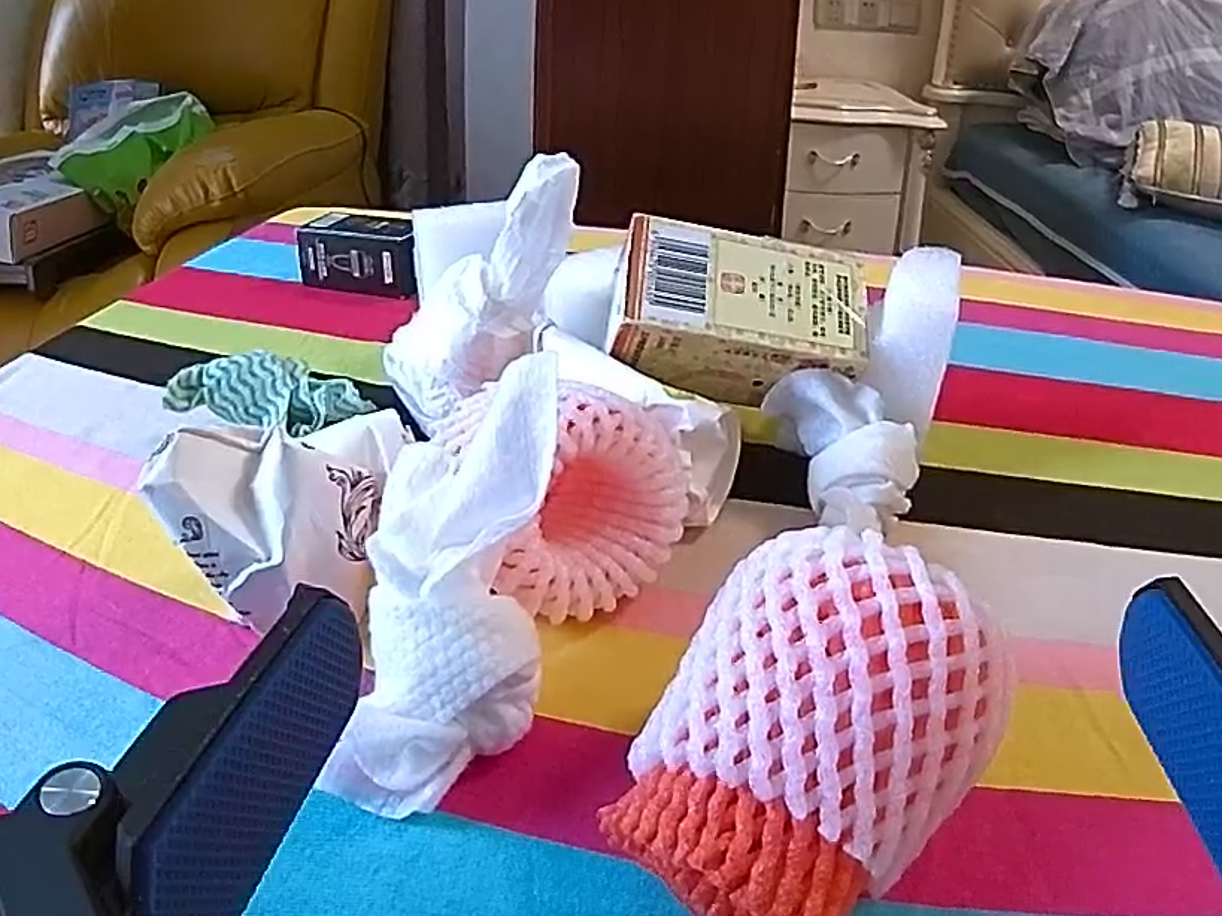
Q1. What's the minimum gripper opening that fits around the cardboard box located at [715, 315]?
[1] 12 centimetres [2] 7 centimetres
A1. 2

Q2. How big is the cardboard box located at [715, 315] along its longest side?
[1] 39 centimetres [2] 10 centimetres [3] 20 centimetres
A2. 2

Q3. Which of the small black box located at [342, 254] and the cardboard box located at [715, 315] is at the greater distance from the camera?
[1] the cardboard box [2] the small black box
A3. 2

